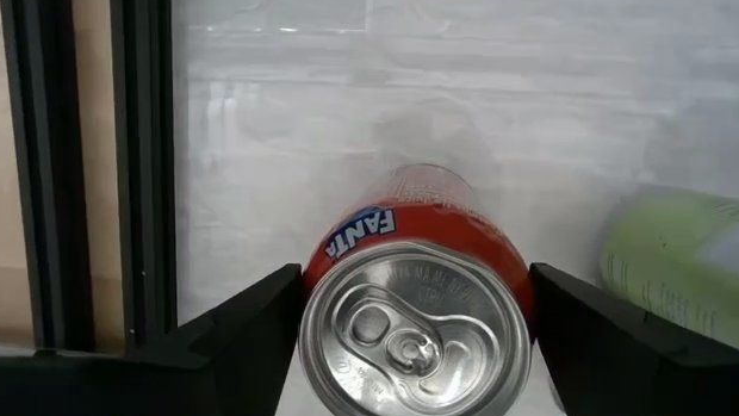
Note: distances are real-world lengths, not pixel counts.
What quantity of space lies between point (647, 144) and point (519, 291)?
0.529 ft

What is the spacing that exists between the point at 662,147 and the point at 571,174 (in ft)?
0.153

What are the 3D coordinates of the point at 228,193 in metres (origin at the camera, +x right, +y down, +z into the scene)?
(-0.079, -0.008, 0.215)

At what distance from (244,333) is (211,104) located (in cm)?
16.9

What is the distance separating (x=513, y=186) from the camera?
8.11 inches

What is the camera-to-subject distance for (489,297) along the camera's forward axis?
87 mm

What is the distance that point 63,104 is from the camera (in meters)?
0.198

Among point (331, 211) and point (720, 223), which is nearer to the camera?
point (720, 223)

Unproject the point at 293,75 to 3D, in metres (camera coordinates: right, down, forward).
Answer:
(-0.039, -0.069, 0.201)

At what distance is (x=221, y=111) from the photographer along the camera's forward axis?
206 millimetres

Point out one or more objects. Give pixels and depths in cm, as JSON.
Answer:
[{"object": "white table", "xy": [465, 125], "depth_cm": 20.2}, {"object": "green can", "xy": [685, 262], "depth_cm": 13.9}]

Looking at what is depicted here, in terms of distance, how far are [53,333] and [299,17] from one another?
0.732 ft

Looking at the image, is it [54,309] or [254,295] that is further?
[54,309]

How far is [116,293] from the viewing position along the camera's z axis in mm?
218

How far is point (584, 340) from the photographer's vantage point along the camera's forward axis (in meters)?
0.075

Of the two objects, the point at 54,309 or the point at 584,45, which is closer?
the point at 584,45

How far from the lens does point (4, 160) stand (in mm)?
204

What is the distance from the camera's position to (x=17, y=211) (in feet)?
0.686
